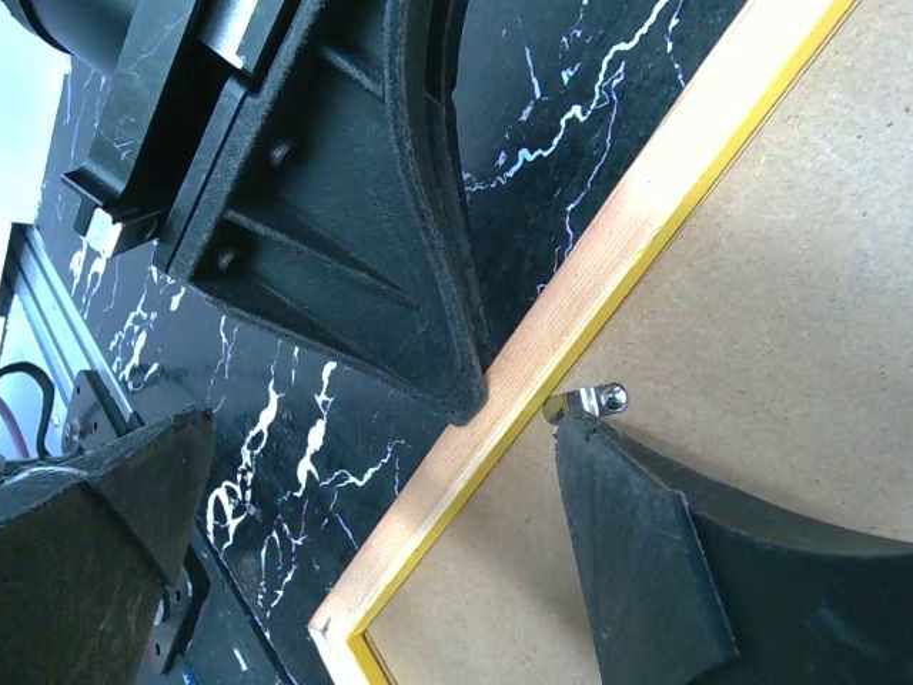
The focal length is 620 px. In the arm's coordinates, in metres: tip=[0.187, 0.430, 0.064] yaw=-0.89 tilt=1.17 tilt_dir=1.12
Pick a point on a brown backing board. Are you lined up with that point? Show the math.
Brown backing board: at (808, 341)
Going straight down, the gripper lands at: (471, 420)
Gap right in the image ≈ 0.082 m
Gap up in the image ≈ 0.016 m
Image right, in the arm's axes = (cos(yaw), sin(yaw)) = (cos(-0.89), sin(-0.89)) = (0.629, -0.777)
Image up, in the arm's axes = (-sin(yaw), cos(yaw)) = (0.777, 0.629)
Move = gap right × image right + gap up × image up = 0.082 × (0.629, -0.777) + 0.016 × (0.777, 0.629) = (0.064, -0.054) m
Goal = tip + move = (0.187, 0.430) + (0.064, -0.054) = (0.251, 0.376) m
Distance to move = √(0.064² + (-0.054)²) = 0.084 m
Lined up (within 0.02 m)? 0.084 ≥ 0.02, so no
